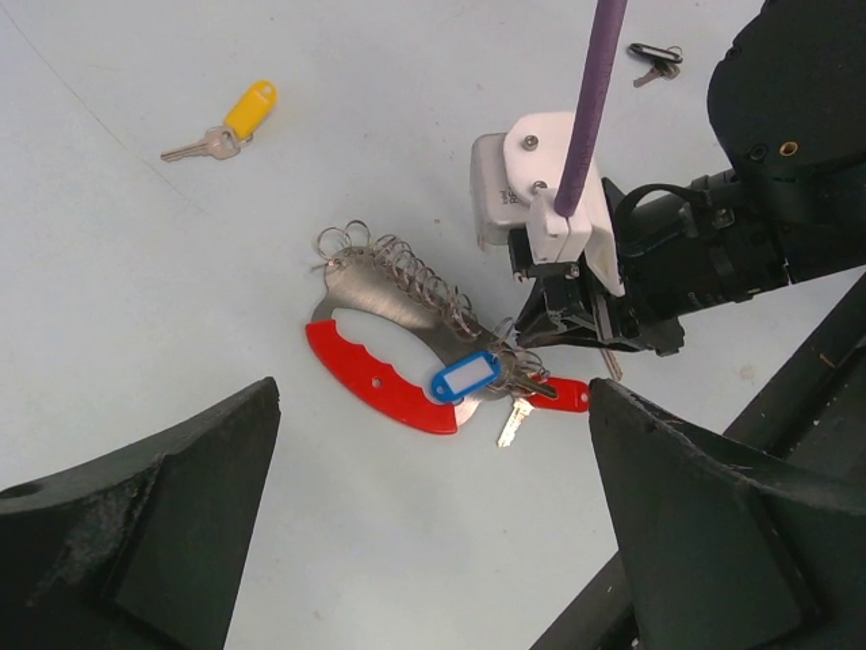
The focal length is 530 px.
end effector lateral offset to the red grip at pixel (371, 378): 0.040m to the left
depth to the yellow-capped key at pixel (257, 102): 0.373m
finger-to-tiny key at pixel (221, 142) gap: 0.308m
the red grip at pixel (371, 378) approach depth from the jaw tips: 0.109m
distance, fingertips to the blue-tagged key at pixel (479, 369): 0.202m
lateral correction for the yellow-capped key at pixel (257, 102): 0.125m to the left
